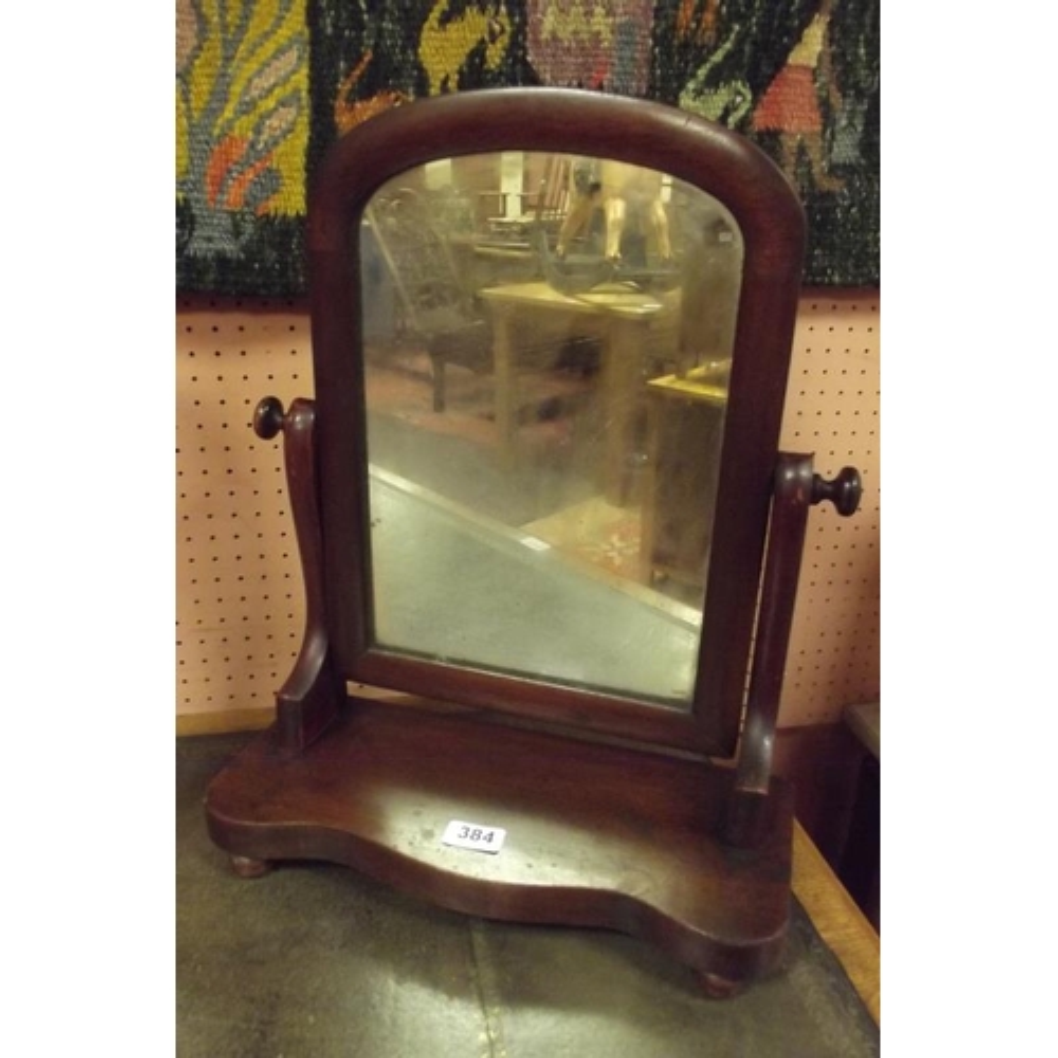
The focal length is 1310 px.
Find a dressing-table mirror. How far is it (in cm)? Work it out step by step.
Location: (542, 527)
Endpoints: (542, 921), (549, 89)
Span in pixels = √((549 - 542)² + (921 - 89)²) = 832 px
True span ≈ 57.9 cm
Depth = focal length · true span / span in pixels = 1310 · 57.9 / 832 = 91.2 cm
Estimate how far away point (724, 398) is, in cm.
86.7
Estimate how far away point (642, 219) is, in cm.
84.4
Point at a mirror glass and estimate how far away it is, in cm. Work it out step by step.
Location: (546, 415)
Endpoints: (538, 153), (555, 682)
Span in pixels = √((555 - 538)² + (682 - 153)²) = 529 px
True span ≈ 36.9 cm
Depth = focal length · true span / span in pixels = 1310 · 36.9 / 529 = 91.4 cm
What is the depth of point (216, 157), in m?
0.97
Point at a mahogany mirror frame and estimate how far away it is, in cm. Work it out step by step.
Location: (741, 430)
Endpoints: (532, 87), (589, 728)
Span in pixels = √((589 - 532)² + (728 - 87)²) = 644 px
True span ≈ 42.3 cm
Depth = focal length · true span / span in pixels = 1310 · 42.3 / 644 = 86.0 cm
